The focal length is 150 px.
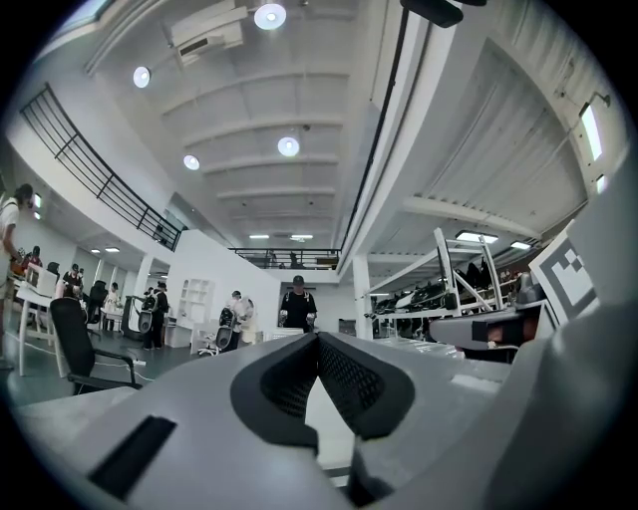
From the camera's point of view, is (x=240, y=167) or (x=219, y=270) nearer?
(x=219, y=270)

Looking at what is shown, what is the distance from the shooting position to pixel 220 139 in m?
3.424

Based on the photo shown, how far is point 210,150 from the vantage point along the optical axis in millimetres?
3673

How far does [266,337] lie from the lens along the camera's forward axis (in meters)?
1.504

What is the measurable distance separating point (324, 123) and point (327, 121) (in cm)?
9.5

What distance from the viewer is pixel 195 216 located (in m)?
4.914

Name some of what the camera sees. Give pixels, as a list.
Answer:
- black chair (85, 346)
- railing (95, 174)
- marker cube (565, 278)

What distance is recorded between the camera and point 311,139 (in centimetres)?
360.3

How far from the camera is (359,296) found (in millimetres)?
2755

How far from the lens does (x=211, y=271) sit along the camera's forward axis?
3.605 meters

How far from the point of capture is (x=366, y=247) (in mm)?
2734

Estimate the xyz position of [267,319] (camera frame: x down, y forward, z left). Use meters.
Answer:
(1.516, 3.399, 1.209)

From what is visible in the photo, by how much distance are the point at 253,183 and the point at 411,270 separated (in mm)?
5656

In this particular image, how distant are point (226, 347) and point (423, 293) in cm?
331.6

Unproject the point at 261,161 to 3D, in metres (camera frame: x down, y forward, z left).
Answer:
(-3.060, 4.216, 1.797)

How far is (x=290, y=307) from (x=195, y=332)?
2.725 meters

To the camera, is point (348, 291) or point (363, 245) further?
point (348, 291)

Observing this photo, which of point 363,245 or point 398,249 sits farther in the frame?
point 398,249
